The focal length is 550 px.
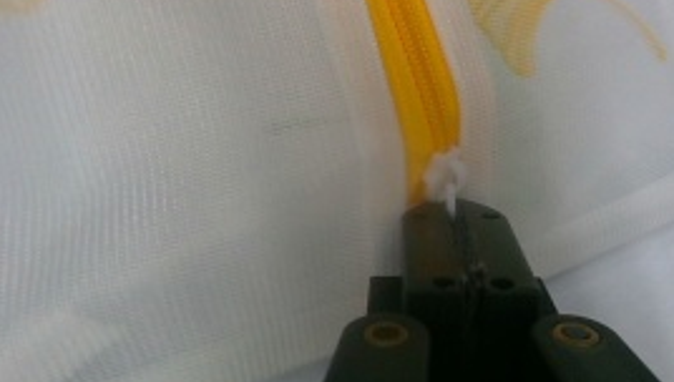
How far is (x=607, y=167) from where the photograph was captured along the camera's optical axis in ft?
0.46

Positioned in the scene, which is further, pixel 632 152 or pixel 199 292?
pixel 632 152

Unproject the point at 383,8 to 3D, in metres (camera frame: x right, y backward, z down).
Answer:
(0.009, -0.106, -0.035)

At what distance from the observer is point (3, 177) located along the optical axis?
0.323 feet

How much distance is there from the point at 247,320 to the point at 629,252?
101 millimetres

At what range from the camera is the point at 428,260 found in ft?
0.28

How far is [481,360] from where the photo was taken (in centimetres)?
7.6

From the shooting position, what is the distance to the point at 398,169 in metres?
0.11

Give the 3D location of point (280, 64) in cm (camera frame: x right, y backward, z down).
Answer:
(-1.0, -10.3, -2.3)

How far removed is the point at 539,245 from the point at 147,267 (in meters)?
0.09

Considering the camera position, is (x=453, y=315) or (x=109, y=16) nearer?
(x=453, y=315)

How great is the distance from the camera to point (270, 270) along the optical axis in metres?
0.10

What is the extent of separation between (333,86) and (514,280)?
0.162 ft

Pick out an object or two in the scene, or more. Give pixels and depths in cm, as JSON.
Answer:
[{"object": "orange zipper", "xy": [408, 41], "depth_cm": 10.7}]

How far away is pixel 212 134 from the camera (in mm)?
101

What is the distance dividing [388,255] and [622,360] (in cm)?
5.1

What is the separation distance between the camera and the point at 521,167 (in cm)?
13.4
